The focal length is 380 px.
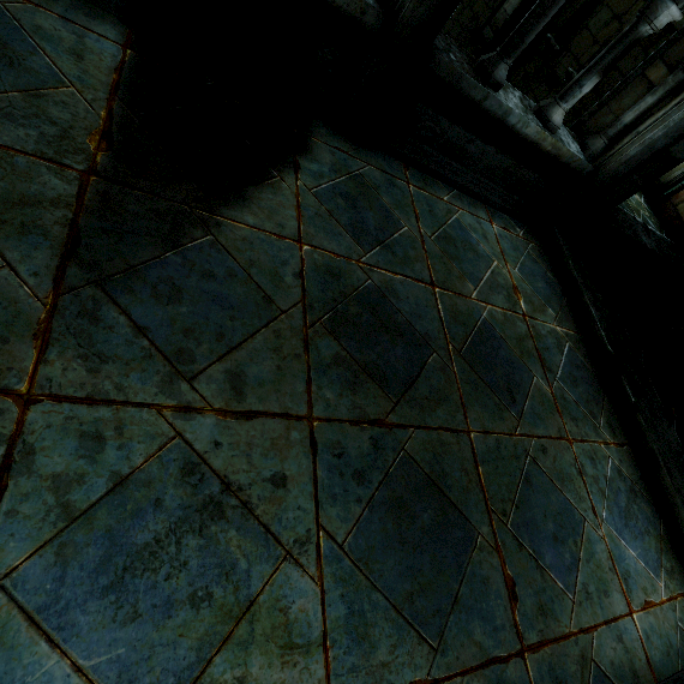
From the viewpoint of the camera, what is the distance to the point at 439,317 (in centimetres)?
343

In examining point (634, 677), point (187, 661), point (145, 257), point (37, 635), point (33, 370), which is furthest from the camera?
point (634, 677)

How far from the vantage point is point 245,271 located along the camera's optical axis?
252cm

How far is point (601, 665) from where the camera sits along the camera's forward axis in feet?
8.60

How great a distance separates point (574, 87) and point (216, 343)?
462 cm

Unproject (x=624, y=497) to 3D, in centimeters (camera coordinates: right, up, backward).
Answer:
(270, -149, -371)

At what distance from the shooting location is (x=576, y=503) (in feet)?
10.7

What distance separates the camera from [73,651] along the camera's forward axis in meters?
1.34

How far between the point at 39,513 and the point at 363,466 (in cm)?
157

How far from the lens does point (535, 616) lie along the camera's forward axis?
2511 millimetres

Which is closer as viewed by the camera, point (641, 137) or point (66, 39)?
point (66, 39)

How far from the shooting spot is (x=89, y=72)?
2.58 m

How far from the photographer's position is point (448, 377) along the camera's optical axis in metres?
3.12

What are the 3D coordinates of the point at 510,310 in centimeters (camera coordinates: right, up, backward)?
(180, 34, -417)

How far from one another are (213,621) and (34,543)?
77 centimetres

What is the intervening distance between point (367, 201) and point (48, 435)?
10.1 ft

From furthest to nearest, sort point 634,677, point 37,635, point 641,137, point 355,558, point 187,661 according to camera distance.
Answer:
point 641,137 > point 634,677 > point 355,558 > point 187,661 > point 37,635

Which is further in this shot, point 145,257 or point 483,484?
point 483,484

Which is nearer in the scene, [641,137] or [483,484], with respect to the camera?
[483,484]

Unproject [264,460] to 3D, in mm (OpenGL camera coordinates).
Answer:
(-413, -628, -2023)

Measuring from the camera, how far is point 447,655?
6.79 ft

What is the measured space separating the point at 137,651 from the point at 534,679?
229 cm

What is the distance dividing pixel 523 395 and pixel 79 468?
343cm
